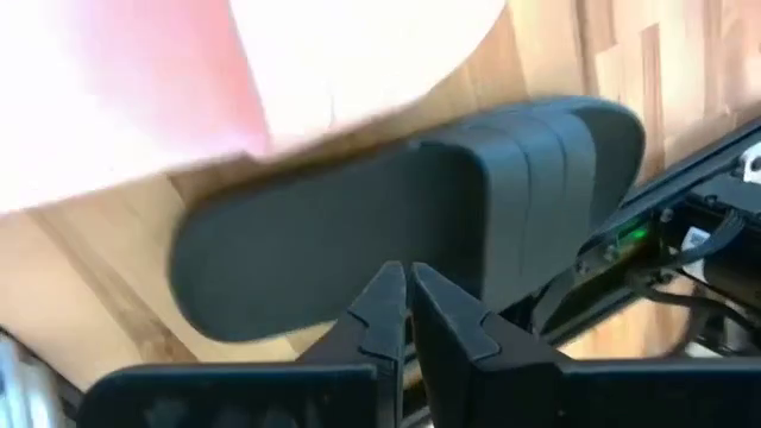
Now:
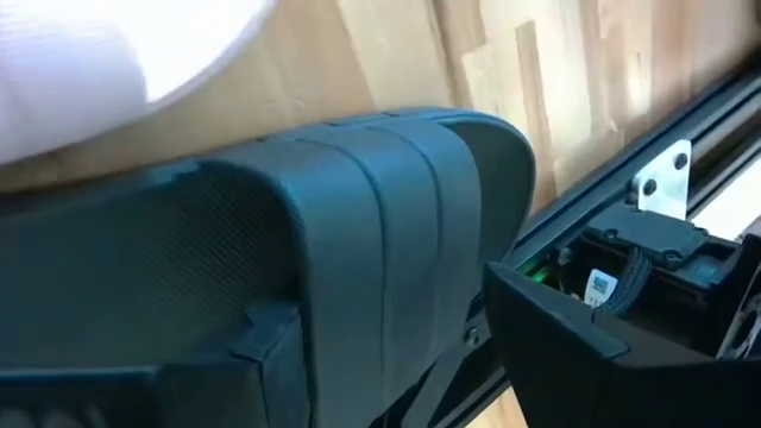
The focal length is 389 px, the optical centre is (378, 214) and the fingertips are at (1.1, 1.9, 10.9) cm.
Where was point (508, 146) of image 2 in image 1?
[622, 127]
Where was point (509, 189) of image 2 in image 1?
[620, 161]
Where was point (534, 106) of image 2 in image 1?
[651, 93]
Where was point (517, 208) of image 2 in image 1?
[626, 176]
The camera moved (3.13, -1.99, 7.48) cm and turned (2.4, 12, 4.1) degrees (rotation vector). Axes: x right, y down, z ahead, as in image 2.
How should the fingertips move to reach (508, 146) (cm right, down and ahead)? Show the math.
In image 1: (622, 127)
Lens distortion: small
With the camera's turn undone = (622, 127) rotated by (-2.4, -12, -4.1) degrees = (514, 139)
Disparity in y = 139 - 146 = -7 px, too small to triangulate
Depth: about 16.0 cm
Right of the camera = (x - centre x) * depth / focal length = (508 - 378) * 16.0 / 389 = 5.3 cm
Down from the camera = (y - centre y) * depth / focal length = (146 - 214) * 16.0 / 389 = -2.8 cm
Offset = (right, down, depth) - fingertips = (5.3, -2.8, 16.0) - (1.1, 1.9, 10.9) = (4.2, -4.7, 5.1) cm
Between the fingers? no
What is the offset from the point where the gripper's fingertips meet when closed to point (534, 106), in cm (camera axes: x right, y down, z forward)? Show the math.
In image 1: (651, 93)
Lens distortion: small
With the camera's turn undone = (651, 93) rotated by (-2.4, -12, -4.1) degrees = (534, 109)
Disparity in y = 109 - 106 = 3 px, too small to triangulate
Depth: about 18.3 cm
Right of the camera = (x - centre x) * depth / focal length = (534 - 378) * 18.3 / 389 = 7.3 cm
Down from the camera = (y - centre y) * depth / focal length = (106 - 214) * 18.3 / 389 = -5.1 cm
Offset = (right, down, depth) - fingertips = (7.3, -5.1, 18.3) - (1.1, 1.9, 10.9) = (6.2, -7.0, 7.4) cm
Between the fingers? no
